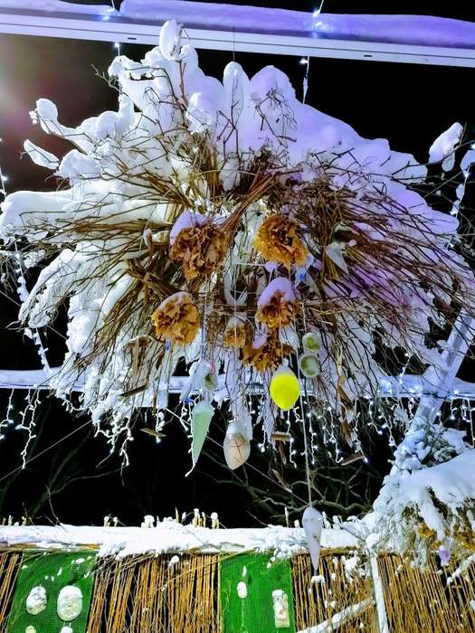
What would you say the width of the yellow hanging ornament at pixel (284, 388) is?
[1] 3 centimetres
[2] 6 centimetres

[2]

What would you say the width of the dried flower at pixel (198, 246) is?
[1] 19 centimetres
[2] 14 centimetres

[2]

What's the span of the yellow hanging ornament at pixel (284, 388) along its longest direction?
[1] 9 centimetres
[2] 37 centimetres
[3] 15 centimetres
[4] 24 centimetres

[1]

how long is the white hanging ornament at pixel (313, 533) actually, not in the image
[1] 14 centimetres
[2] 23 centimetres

[1]

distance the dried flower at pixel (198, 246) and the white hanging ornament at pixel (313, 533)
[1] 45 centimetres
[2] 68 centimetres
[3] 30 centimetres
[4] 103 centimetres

[2]

